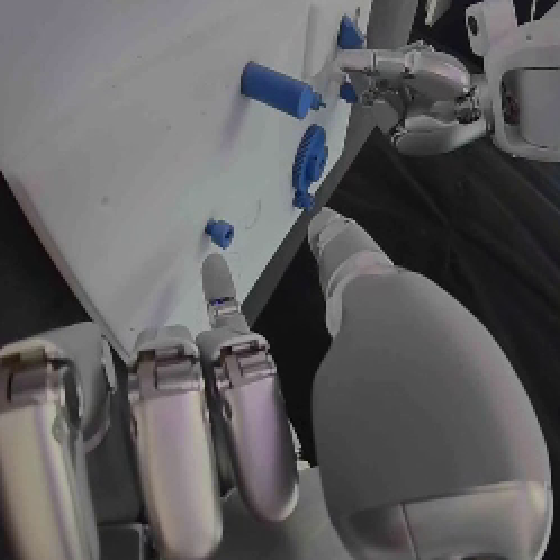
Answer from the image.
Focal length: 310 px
What depth would a depth sensor at the camera report for the spot at pixel (318, 43) in cm? A rough figure will do.

22

i need the depth for the spot at pixel (531, 372)
Report lengths in cm. A rough figure will do.

69

Which is nearer to the camera, would you say: the spot at pixel (354, 28) or the spot at pixel (145, 59)?

spot at pixel (145, 59)

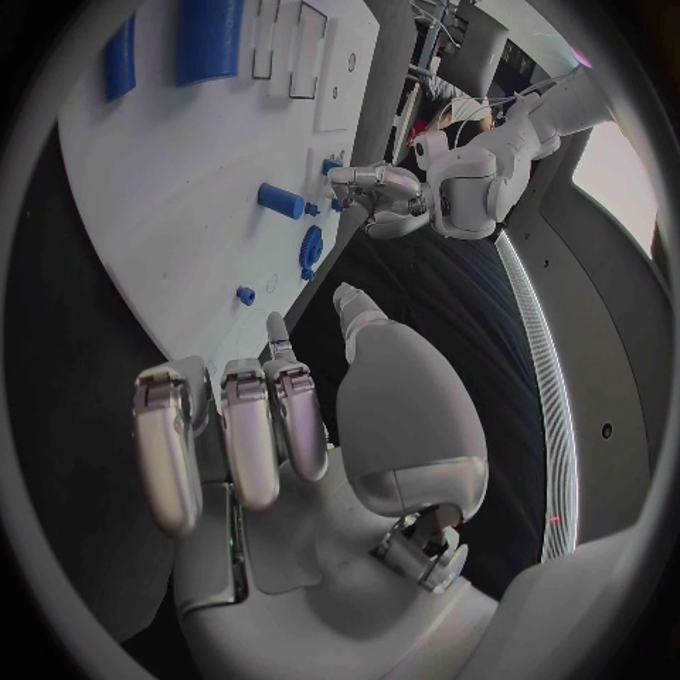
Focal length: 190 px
What depth would a depth sensor at the camera report for the spot at pixel (299, 148) in cm? A rough figure will do.

16

i need the depth for the spot at pixel (316, 221)
Report lengths in cm. A rough figure will do.

29

Which is nearer to the camera, would you say: the spot at pixel (216, 327) or the spot at pixel (281, 242)?

spot at pixel (216, 327)

